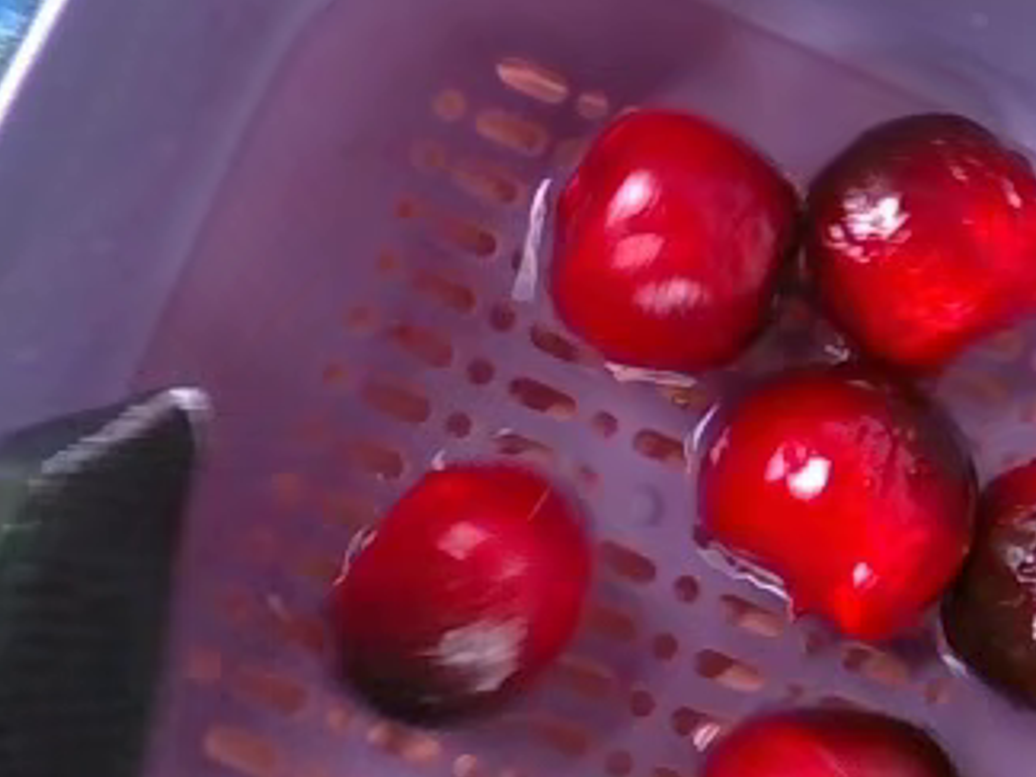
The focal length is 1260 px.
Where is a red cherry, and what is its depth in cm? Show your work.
Location: (935, 247)
Endpoints: (870, 129), (983, 337)
Span in pixels = √((983 − 870)² + (337 − 129)²) = 237 px
Actual span ≈ 2.8 cm
Distance from the camera = focal length × actual span ÷ span in pixels = 1260 × 2.8 ÷ 237 = 14.9 cm
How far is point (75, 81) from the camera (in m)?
0.11
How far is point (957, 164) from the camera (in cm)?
14.6
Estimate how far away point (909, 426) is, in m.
0.15
